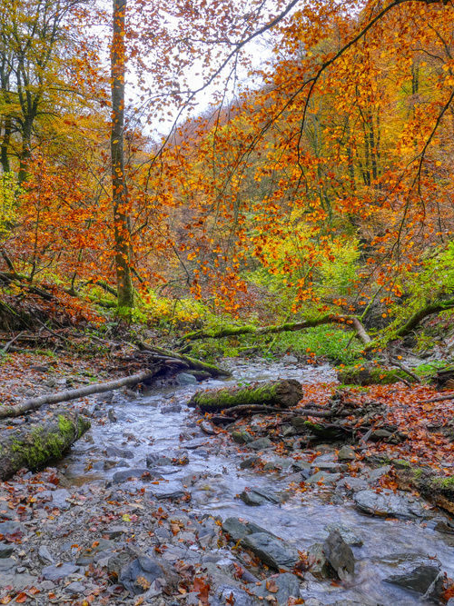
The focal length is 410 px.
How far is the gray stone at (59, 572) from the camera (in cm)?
328.3
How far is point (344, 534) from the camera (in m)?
3.907
